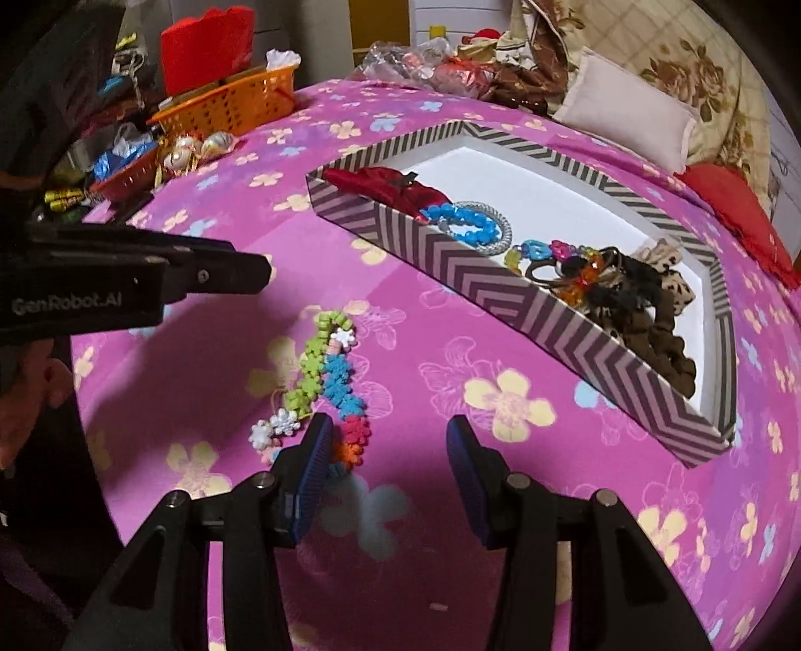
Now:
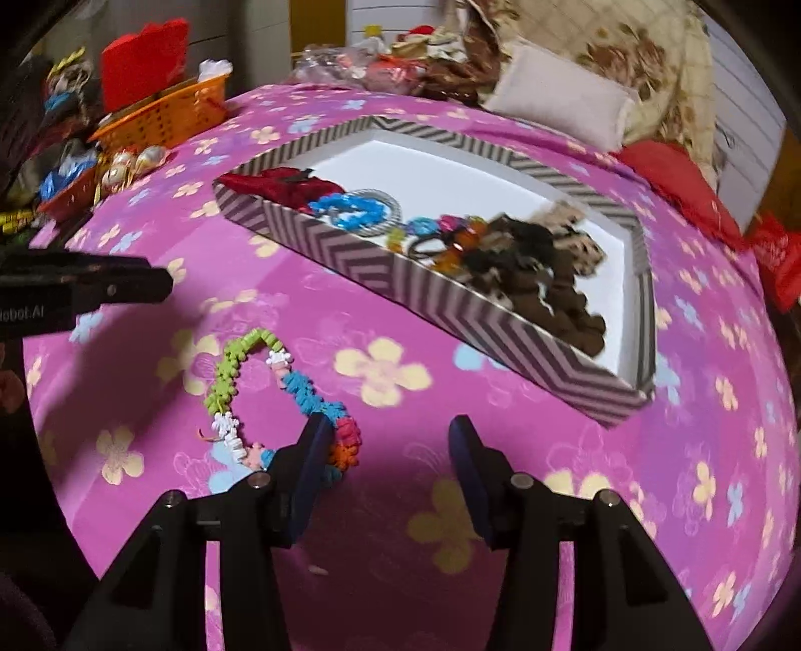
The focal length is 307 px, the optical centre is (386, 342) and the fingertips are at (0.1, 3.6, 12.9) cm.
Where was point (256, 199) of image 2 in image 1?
[366, 200]
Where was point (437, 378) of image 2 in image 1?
[560, 415]
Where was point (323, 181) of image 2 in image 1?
[426, 187]
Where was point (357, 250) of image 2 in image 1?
[491, 274]
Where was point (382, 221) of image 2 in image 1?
[497, 240]
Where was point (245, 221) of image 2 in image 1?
[346, 222]
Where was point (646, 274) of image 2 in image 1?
[727, 317]
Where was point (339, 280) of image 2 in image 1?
[460, 301]
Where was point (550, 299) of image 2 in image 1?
[652, 340]
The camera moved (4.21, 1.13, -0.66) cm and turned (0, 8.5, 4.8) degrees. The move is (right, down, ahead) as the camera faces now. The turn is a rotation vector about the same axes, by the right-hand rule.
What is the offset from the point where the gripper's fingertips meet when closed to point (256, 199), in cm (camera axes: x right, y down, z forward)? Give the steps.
Match in image 1: (366, 200)
Lens distortion: too large to triangulate
Depth ≈ 17.1 cm
Right of the camera ≈ -8.4 cm
Down from the camera ≈ -9.3 cm
From the fingertips = (right, down, depth) - fingertips = (-8.4, -9.3, 17.1) - (0.1, 3.6, 12.9) = (-8.5, -12.9, 4.2) cm
Between the fingers? no
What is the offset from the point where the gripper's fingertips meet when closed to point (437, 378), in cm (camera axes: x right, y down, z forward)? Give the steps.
Match in image 1: (560, 415)
Lens distortion: too large to triangulate
Depth ≈ 14.6 cm
Right of the camera = (x - centre x) · depth / focal length = (437 - 386) · 14.6 / 307 = 2.4 cm
Down from the camera = (y - centre y) · depth / focal length = (378 - 342) · 14.6 / 307 = 1.7 cm
From the fingertips = (right, down, depth) - fingertips = (2.4, 1.7, 14.6) - (0.1, 3.6, 12.9) = (2.3, -1.9, 1.7) cm
Between the fingers? no
